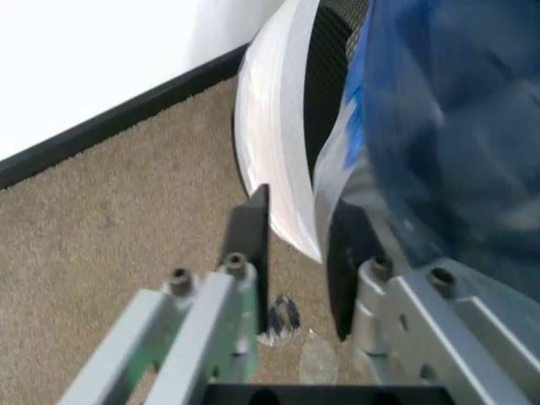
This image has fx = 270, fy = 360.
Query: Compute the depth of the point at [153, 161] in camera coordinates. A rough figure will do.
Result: 50 cm.
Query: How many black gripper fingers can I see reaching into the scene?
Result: There are two black gripper fingers.
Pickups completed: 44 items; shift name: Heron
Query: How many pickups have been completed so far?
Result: 44 items
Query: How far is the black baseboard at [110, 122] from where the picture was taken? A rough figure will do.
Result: 47 cm.
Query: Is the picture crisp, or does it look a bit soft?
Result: A bit soft and blurry
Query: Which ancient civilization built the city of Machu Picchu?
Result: The Inca
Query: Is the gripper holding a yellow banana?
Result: No, no banana here
